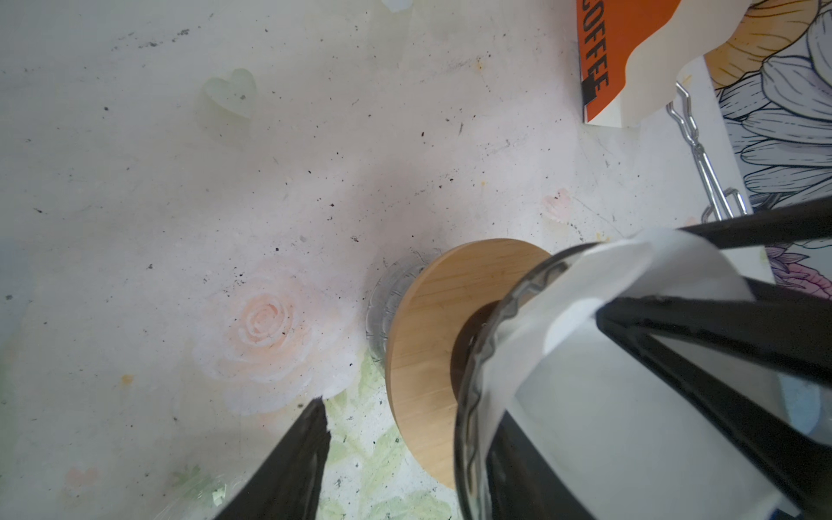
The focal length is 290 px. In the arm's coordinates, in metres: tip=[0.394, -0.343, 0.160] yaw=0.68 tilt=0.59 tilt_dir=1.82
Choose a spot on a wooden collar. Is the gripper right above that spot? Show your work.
Wooden collar: pixel (428, 351)
Where the gripper would land: (379, 375)
Error right in the image: about 0.022 m
Error up in the image: about 0.010 m
Image right, in the arm's axes = (cos(yaw), sin(yaw)) = (cos(0.68), sin(0.68)) = (0.778, 0.629)
Image up, in the arm's axes = (-sin(yaw), cos(yaw)) = (-0.629, 0.778)
Move = error right * image right + error up * image up = 0.022 * (0.778, 0.629) + 0.010 * (-0.629, 0.778) = (0.011, 0.022) m
New position = tip + move = (0.394, -0.343) + (0.011, 0.022) = (0.405, -0.321) m
Length of the move = sqrt(0.011^2 + 0.022^2) = 0.025 m
Lined up (within 0.02 m)? 0.025 >= 0.02, so no
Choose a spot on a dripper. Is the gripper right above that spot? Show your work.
Dripper: pixel (472, 368)
Where the gripper would land: (379, 375)
Error right in the image: about 0.014 m
Error up in the image: about 0.019 m
Image right, in the arm's axes = (cos(yaw), sin(yaw)) = (cos(0.68), sin(0.68)) = (0.778, 0.629)
Image up, in the arm's axes = (-sin(yaw), cos(yaw)) = (-0.629, 0.778)
Move = error right * image right + error up * image up = 0.014 * (0.778, 0.629) + 0.019 * (-0.629, 0.778) = (-0.001, 0.024) m
New position = tip + move = (0.394, -0.343) + (-0.001, 0.024) = (0.393, -0.319) m
Length of the move = sqrt((-0.001)^2 + 0.024^2) = 0.024 m
Lined up (within 0.02 m)? 0.024 >= 0.02, so no
